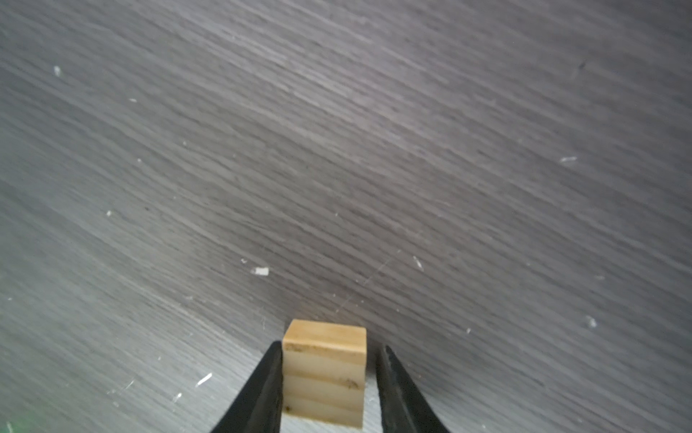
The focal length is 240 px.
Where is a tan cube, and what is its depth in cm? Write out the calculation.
Location: (325, 349)
Endpoints: (282, 370), (364, 375)
Span in the image = √((364 − 282)² + (375 − 370)²) = 82 px
True span ≈ 2.9 cm
Depth = focal length × true span / span in the image = 240 × 2.9 / 82 = 8.5 cm
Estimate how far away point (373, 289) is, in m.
0.094
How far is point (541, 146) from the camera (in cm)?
7.9
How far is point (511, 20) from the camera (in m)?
0.076
